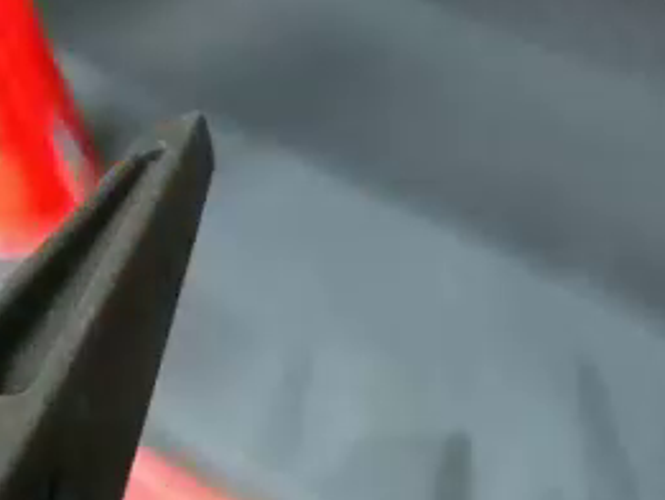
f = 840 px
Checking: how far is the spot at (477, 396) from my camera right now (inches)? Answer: 13 in
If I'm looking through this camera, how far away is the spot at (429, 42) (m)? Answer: 0.45 m
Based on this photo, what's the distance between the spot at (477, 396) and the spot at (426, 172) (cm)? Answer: 12 cm
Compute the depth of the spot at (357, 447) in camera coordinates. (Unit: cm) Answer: 31 cm
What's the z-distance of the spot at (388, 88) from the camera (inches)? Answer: 17 in
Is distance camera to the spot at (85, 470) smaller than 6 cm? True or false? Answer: false
